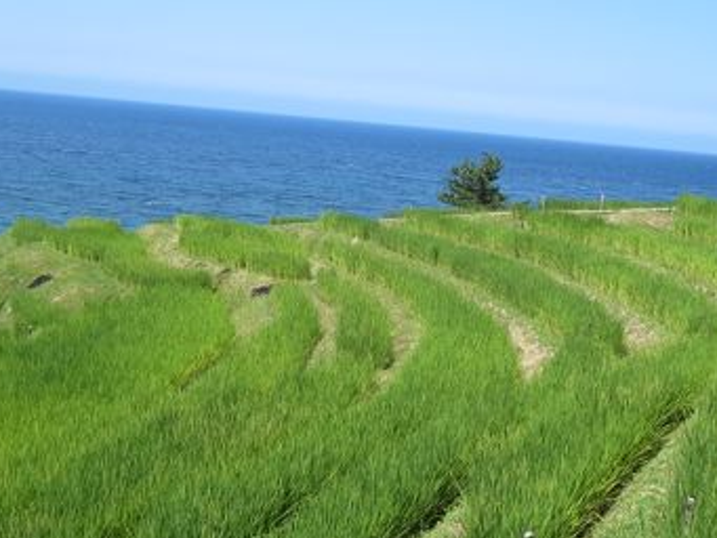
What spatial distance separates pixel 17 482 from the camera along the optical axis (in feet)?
27.0

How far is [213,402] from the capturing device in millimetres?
10243

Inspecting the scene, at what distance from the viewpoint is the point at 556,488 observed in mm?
6432

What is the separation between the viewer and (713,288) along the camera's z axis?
1439 centimetres

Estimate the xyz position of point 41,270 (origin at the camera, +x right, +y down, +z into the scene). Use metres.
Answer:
(-6.45, 0.01, 20.01)

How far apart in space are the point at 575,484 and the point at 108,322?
392 inches

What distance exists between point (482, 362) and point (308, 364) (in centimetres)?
258

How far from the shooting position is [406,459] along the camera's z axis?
7412 millimetres

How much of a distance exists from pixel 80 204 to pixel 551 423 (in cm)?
5776

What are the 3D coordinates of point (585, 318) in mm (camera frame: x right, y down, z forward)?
(3120, 682, 12738)

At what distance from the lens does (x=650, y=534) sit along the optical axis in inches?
230

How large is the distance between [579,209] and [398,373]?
49.2 feet

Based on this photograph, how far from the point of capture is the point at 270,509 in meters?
7.07

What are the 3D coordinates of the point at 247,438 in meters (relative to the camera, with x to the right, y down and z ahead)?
(-1.02, 1.58, 8.98)

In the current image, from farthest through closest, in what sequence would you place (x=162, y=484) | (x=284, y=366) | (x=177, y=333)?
(x=177, y=333)
(x=284, y=366)
(x=162, y=484)

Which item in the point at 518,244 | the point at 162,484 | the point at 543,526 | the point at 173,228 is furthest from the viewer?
the point at 173,228

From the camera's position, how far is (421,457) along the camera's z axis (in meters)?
7.48

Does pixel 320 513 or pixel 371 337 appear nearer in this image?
pixel 320 513

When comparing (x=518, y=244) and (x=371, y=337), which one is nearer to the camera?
(x=371, y=337)

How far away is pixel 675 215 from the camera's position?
20.6 m

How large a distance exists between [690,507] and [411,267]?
13.0 meters

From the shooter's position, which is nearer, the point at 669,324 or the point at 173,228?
the point at 669,324

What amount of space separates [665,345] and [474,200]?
95.6 ft
